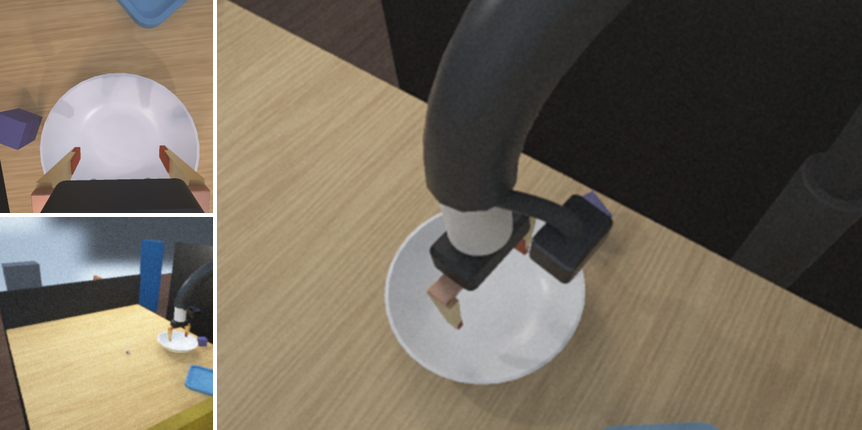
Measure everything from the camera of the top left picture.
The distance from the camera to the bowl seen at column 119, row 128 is 210 mm.
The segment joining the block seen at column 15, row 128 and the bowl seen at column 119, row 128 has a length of 131 mm.
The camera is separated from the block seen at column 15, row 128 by 192 mm.
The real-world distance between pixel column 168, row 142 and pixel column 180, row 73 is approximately 98 mm.
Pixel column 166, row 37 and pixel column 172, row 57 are 29 mm apart.
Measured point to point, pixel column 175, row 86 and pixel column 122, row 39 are 101 mm apart.
